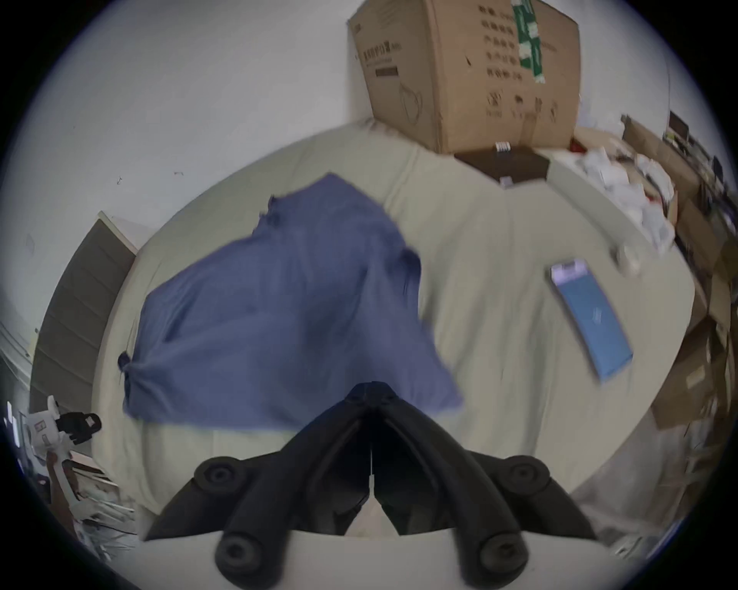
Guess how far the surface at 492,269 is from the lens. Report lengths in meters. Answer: About 0.24 meters.
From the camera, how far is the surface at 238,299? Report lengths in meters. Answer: Depth: 0.30 meters.
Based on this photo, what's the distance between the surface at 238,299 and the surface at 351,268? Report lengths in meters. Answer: Looks like 0.18 meters.
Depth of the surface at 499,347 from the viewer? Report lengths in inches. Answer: 7 inches from the camera.
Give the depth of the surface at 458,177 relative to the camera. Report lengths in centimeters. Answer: I'd say 35 centimeters.
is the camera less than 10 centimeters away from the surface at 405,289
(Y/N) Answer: N.
